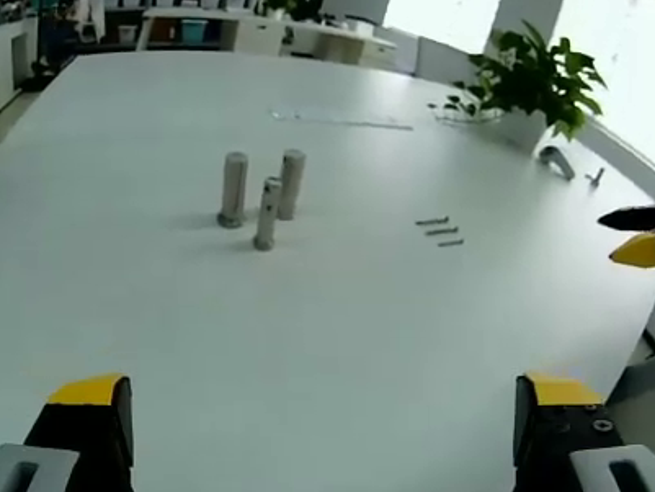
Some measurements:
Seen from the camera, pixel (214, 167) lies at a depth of 0.373 meters.
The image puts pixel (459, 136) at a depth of 0.732 meters.
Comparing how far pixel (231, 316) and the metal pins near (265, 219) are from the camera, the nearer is pixel (231, 316).
